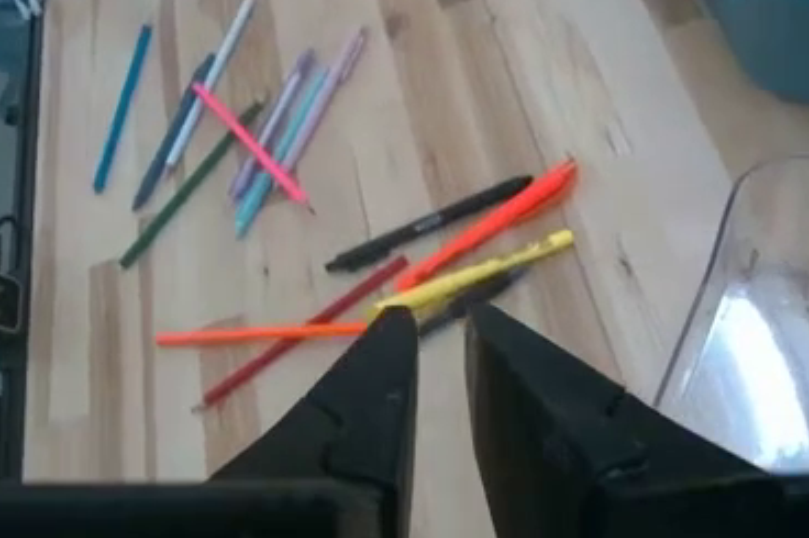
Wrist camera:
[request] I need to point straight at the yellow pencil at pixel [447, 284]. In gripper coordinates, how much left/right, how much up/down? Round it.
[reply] right by 4 cm / down by 14 cm
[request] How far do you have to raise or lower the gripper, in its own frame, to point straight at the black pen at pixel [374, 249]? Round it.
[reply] down by 13 cm
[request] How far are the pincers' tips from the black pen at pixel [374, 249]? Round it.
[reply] ~35 cm
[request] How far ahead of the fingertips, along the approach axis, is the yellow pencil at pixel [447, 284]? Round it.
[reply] ~29 cm
